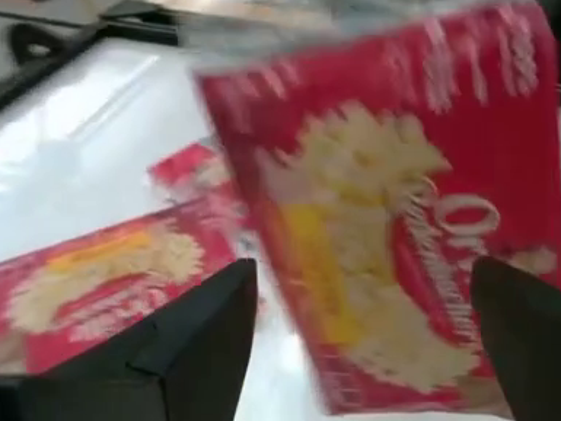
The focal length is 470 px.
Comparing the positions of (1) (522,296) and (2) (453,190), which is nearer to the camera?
(1) (522,296)

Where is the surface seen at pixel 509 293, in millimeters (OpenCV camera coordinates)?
(42, 15, 83)

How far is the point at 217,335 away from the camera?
0.080 metres

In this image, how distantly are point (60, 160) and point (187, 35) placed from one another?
25.0 cm

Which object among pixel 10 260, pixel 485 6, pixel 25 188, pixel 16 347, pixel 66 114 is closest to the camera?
pixel 485 6

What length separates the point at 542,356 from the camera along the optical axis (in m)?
0.074

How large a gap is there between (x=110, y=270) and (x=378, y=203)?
0.231 meters

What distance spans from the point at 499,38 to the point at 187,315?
0.089 metres

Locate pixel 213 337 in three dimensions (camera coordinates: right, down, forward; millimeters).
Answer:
(-11, 21, 78)

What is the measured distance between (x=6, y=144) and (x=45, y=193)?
0.088 metres

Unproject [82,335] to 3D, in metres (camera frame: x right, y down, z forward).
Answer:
(-0.112, 0.071, 0.279)

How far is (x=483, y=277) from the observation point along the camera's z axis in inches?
3.75

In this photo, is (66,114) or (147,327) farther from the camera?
(66,114)

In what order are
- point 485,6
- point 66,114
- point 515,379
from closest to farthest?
1. point 515,379
2. point 485,6
3. point 66,114

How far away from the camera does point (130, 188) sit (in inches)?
15.47

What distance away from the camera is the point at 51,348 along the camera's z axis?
0.273 metres

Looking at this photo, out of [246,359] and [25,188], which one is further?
[25,188]

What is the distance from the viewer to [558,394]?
0.230ft

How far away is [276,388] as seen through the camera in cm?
26.8

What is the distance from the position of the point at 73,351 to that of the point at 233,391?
0.700 feet

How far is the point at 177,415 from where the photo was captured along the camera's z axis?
0.066 metres

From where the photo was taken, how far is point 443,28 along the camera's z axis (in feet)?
0.349

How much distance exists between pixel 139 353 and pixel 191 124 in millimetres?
415
